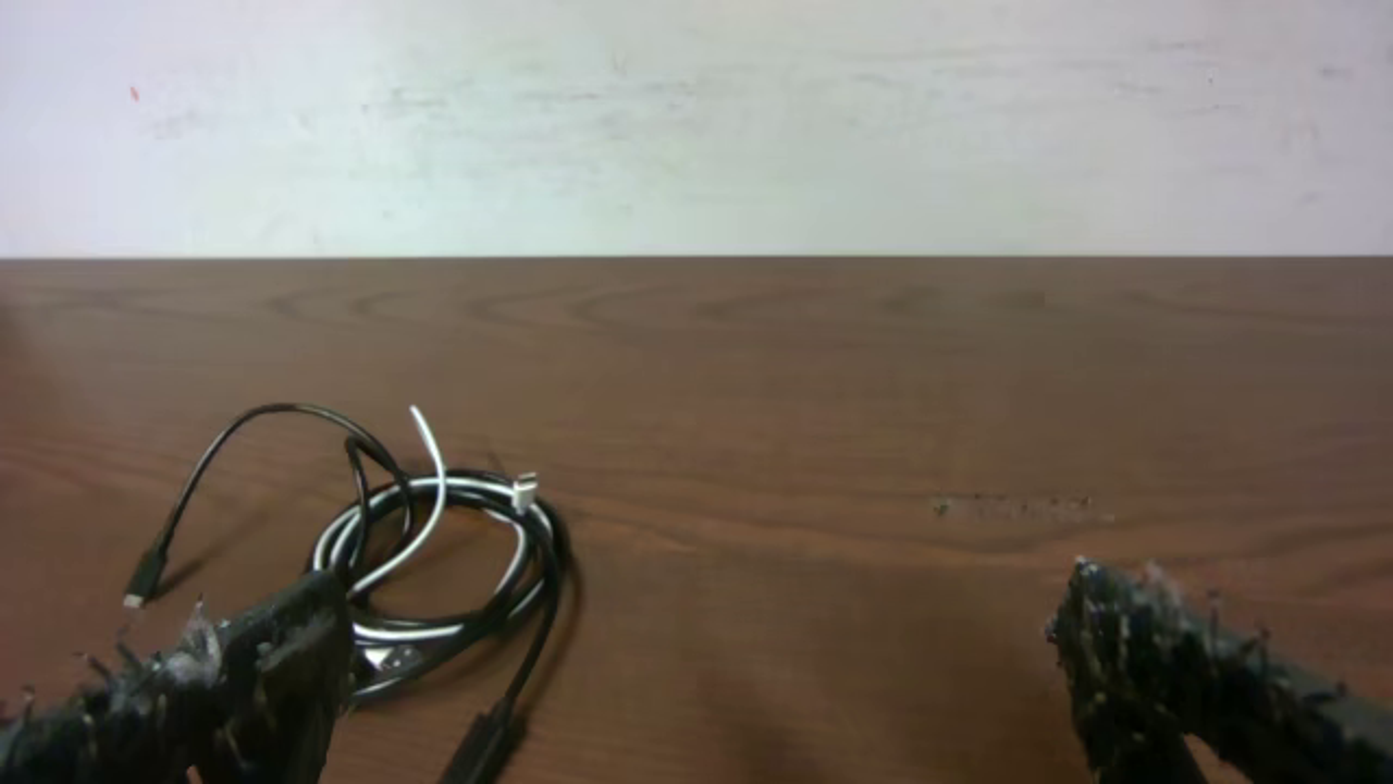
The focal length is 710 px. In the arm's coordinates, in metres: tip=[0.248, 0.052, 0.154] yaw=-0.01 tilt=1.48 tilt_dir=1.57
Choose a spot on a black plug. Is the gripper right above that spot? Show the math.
Black plug: pixel (486, 752)
Going straight down, the gripper lands: below the image
Offset right in the image ≈ -0.089 m
Offset up in the image ≈ 0.087 m
Image right, in the arm's axes = (cos(yaw), sin(yaw)) = (cos(-0.01), sin(-0.01)) = (1.000, -0.010)
Image up, in the arm's axes = (-sin(yaw), cos(yaw)) = (0.010, 1.000)
Move = offset right × image right + offset up × image up = -0.089 × (1.000, -0.010) + 0.087 × (0.010, 1.000) = (-0.088, 0.088) m
Goal = tip + move = (0.248, 0.052) + (-0.088, 0.088) = (0.160, 0.140) m
Length of the move = √((-0.088)² + 0.088²) = 0.124 m
Lined up (within 0.02 m)? 0.124 ≥ 0.02, so no
